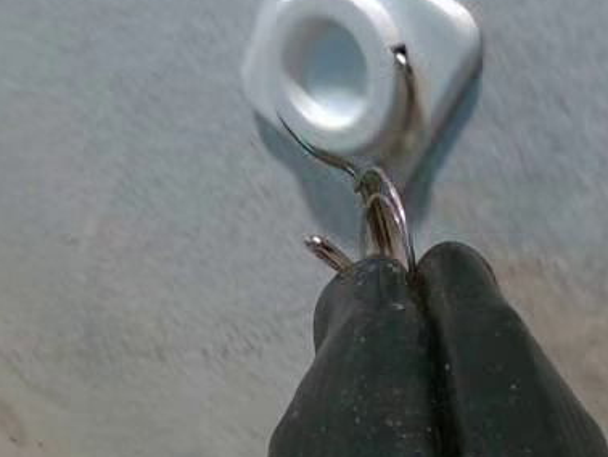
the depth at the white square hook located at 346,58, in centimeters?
11.7 centimeters
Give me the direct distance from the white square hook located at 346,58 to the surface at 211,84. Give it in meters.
0.041 meters
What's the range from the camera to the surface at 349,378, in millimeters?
65 millimeters
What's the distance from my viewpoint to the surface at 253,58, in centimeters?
13.1 centimeters
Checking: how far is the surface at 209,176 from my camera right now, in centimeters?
16.1 centimeters
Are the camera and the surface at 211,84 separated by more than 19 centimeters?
No
